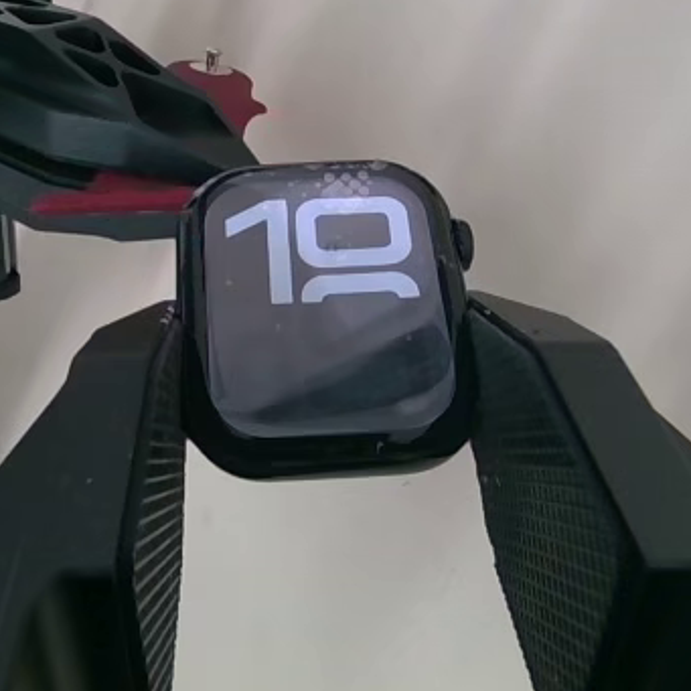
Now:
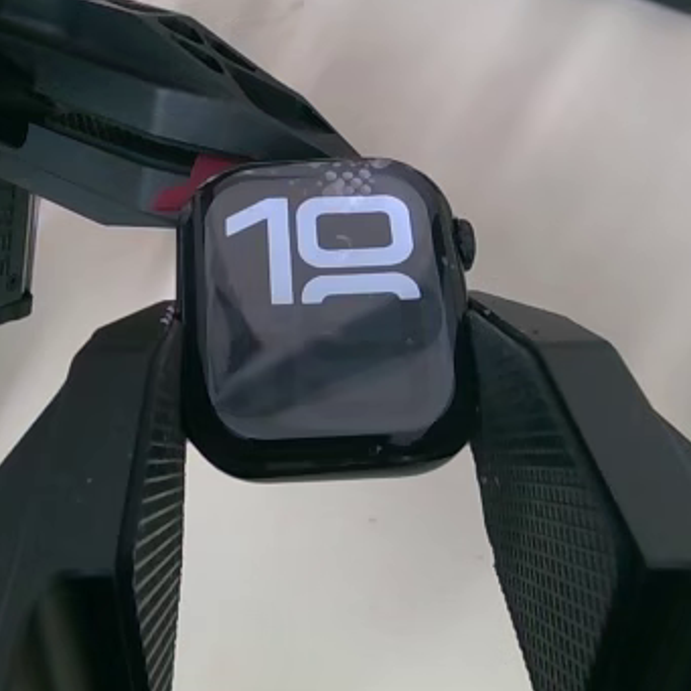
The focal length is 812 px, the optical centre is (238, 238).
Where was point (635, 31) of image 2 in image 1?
out of view
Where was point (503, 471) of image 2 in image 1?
on the gripper
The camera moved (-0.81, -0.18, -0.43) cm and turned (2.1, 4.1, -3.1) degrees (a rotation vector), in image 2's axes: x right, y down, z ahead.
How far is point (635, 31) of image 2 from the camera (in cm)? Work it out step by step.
In image 1: out of view, so can't triangulate
Depth by eye ~ 14.8 cm
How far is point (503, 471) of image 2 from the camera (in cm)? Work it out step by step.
In image 1: it moves with the camera, so can't triangulate
Depth by eye ~ 8.4 cm
